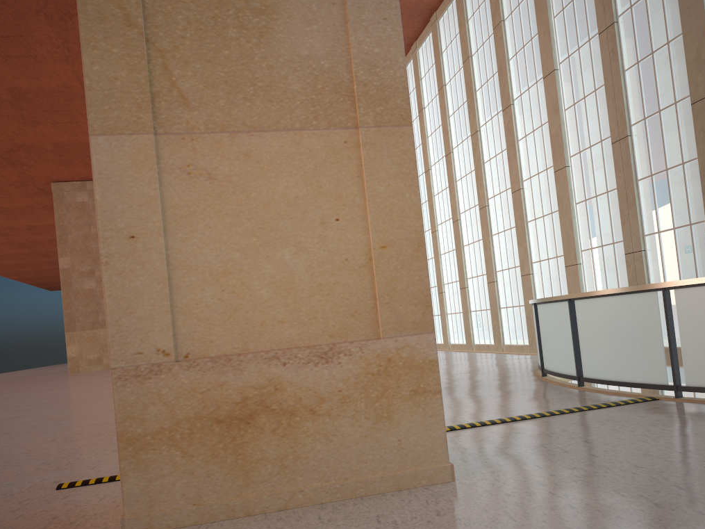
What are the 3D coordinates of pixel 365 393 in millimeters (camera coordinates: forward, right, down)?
(5793, 126, 1225)

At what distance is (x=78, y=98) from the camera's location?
3878 cm

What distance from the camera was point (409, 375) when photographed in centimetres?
591

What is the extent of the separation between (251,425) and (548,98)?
20.6 m

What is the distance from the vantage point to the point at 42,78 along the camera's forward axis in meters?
35.6

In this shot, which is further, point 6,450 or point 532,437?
point 6,450

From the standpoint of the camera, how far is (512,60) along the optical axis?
25.6m

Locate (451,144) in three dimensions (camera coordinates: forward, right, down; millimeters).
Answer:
(32080, 5108, -6156)

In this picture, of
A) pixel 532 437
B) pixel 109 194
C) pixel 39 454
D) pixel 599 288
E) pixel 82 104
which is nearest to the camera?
pixel 109 194

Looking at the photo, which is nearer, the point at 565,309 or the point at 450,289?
the point at 565,309

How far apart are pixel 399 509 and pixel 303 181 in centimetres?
312

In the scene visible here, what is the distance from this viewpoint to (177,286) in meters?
5.56

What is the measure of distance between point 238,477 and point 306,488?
24.8 inches

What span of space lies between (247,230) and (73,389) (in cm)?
2647

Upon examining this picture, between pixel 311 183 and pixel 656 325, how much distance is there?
6.38 meters

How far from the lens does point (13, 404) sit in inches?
889

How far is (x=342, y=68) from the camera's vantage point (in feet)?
20.2

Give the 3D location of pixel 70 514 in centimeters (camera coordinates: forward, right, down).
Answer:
(608, -286, 253)

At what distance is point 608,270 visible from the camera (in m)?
20.3

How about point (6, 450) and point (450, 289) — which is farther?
point (450, 289)

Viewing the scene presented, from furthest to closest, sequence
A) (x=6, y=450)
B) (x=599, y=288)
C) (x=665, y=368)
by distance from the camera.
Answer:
(x=599, y=288) > (x=6, y=450) > (x=665, y=368)

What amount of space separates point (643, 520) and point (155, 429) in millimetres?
3983

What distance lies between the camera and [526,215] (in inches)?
992
